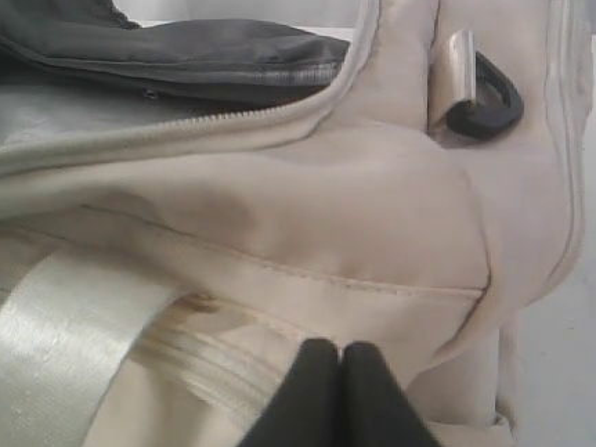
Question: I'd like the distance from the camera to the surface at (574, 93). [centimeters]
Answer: Approximately 24.7 centimeters

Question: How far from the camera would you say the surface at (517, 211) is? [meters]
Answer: Approximately 0.180 meters

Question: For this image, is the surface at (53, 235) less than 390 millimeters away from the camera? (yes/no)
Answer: Yes

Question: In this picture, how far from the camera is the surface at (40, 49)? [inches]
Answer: Approximately 15.2 inches

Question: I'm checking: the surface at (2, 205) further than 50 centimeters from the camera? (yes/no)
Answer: No

